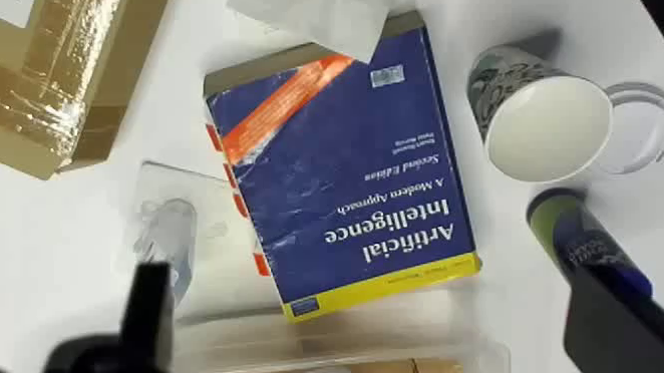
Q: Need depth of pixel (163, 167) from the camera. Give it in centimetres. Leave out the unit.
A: 66.2
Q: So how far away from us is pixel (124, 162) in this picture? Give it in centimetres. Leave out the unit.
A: 65.4
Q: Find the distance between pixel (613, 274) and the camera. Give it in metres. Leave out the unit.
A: 0.157
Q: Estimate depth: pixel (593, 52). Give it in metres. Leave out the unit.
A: 0.654
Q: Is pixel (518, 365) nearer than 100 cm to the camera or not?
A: Yes.
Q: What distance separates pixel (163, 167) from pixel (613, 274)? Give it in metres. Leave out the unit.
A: 0.548
